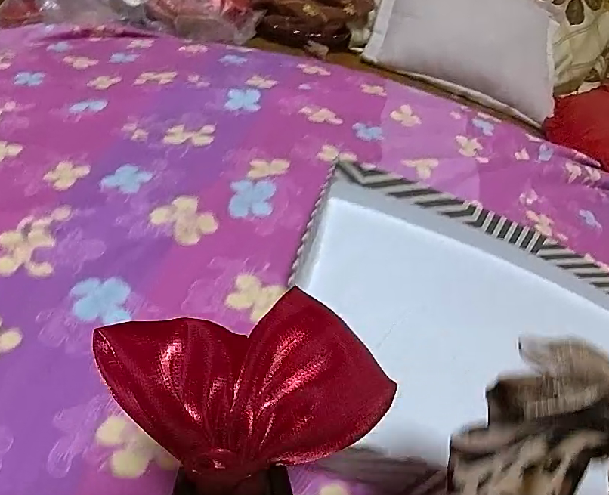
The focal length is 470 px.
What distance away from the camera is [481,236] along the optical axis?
14.19 inches

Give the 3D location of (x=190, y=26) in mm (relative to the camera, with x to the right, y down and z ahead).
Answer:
(-177, -394, 727)

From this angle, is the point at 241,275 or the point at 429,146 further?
the point at 429,146

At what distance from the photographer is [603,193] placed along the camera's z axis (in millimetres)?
600

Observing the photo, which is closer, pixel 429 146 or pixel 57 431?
pixel 57 431

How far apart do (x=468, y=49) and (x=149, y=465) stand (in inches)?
35.35

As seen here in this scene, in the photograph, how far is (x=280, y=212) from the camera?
13.57 inches

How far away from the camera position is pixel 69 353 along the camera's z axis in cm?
21.9

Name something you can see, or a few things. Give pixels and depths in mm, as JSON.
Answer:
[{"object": "shiny red pouch", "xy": [245, 382], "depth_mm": 111}, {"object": "leopard pouch", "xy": [521, 488], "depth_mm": 107}]

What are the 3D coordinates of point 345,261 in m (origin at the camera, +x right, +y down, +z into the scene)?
(0.028, 0.009, 0.316)

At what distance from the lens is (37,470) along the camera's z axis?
0.549 ft

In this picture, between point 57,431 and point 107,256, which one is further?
point 107,256

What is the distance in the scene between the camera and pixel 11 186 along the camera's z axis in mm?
317

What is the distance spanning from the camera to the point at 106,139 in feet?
1.274

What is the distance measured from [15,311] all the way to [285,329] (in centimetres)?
19.3

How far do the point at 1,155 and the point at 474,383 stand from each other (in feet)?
1.371

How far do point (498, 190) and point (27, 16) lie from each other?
82.3cm

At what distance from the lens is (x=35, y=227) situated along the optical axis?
0.935 ft
